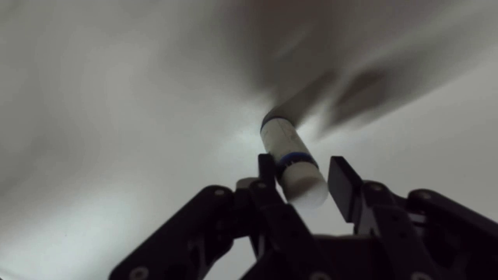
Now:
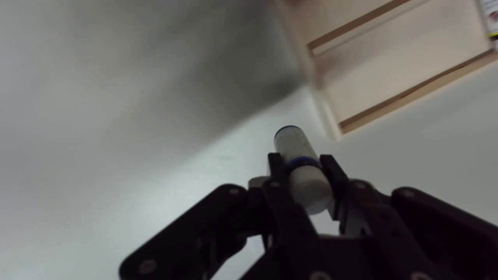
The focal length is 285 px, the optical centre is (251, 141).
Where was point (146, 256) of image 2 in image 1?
on the gripper
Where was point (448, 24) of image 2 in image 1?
out of view
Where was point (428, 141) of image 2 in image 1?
out of view
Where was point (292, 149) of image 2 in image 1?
moved
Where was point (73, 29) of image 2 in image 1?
out of view
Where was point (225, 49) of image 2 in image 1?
out of view
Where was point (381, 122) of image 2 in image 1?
out of view
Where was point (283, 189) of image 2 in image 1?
on the gripper
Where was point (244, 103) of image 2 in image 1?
out of view
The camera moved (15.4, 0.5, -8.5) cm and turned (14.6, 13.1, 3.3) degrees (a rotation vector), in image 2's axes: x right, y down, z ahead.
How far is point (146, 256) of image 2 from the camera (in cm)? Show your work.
Same point in image 1: it moves with the camera, so can't triangulate
Estimated depth ≈ 8.4 cm
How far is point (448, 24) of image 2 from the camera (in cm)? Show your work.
Same point in image 1: out of view, so can't triangulate
Estimated depth ≈ 30.0 cm
